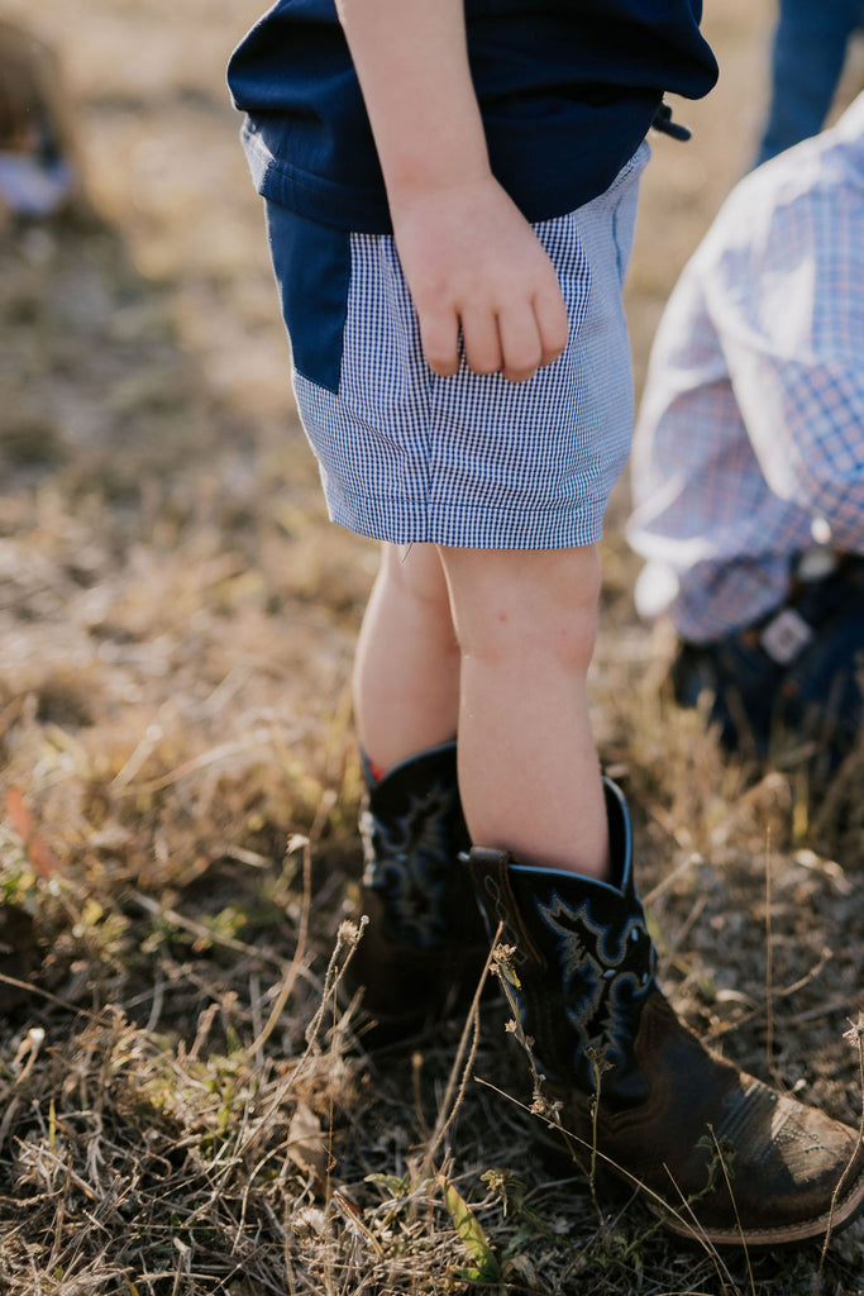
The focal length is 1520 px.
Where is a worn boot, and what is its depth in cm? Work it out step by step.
Location: (418, 899)
Edges: (410, 1033), (423, 753)
Apparent span = √((423 - 410)² + (1033 - 753)²) = 280 px
Actual span ≈ 14.5 cm
Depth = focal length · actual span / apparent span = 1520 · 14.5 / 280 = 78.7 cm
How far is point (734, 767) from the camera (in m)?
0.968
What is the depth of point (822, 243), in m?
0.860
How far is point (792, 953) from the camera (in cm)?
84.5
